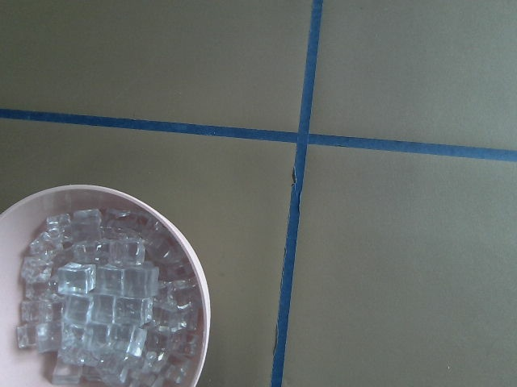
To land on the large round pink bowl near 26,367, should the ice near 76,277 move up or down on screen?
down
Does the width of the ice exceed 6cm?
no
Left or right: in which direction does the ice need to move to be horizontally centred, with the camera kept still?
right
